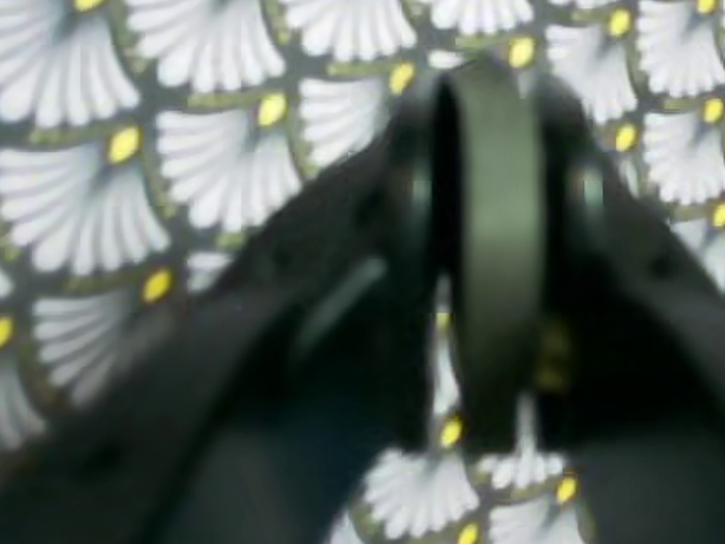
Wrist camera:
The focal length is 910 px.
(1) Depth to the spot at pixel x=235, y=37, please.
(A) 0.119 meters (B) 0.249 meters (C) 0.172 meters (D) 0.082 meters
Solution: C
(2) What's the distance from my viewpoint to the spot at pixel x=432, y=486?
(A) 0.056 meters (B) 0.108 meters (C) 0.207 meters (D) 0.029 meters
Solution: C
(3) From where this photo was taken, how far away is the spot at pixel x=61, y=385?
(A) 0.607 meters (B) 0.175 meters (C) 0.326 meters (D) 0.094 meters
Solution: B
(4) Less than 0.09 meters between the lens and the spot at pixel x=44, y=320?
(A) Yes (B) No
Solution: B
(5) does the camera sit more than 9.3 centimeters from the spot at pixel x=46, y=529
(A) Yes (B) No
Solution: B
